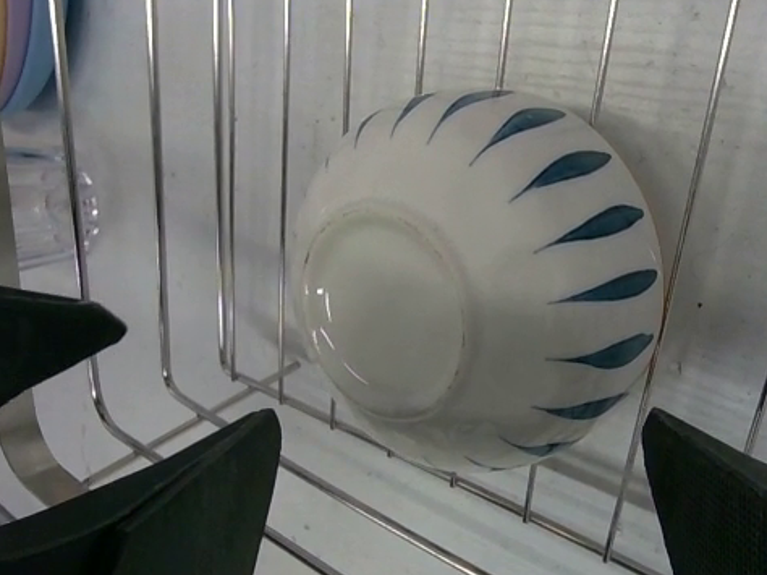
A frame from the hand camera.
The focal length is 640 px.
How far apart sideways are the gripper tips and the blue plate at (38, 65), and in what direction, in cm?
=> left 22.3
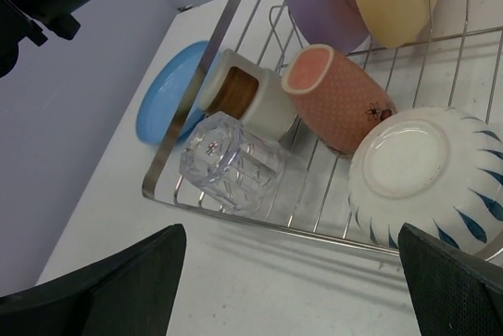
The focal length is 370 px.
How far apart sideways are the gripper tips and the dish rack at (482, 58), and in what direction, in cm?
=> right 16.5
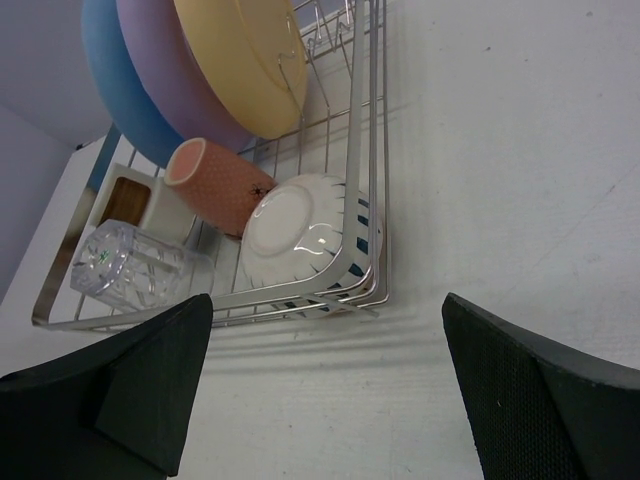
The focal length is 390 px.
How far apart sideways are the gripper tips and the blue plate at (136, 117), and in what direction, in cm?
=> left 16.5
